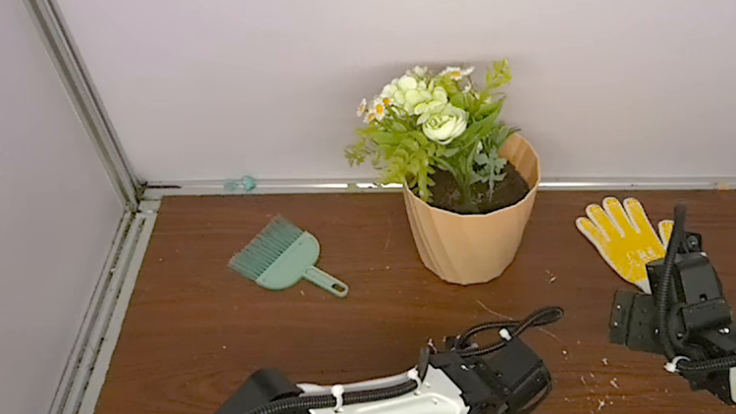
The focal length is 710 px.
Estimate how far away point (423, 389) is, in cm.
63.2
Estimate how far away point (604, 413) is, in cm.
96.3
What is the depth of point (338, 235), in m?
1.17
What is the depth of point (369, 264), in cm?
113.4
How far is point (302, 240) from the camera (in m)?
1.16
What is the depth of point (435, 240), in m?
1.01
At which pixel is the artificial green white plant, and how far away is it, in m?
(451, 143), 0.876 m
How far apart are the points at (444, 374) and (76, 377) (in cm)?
67.1
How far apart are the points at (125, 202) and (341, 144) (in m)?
0.53
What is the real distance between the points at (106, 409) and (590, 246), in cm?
76.2
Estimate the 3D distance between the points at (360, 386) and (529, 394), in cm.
24.2
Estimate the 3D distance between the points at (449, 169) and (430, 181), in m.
0.04
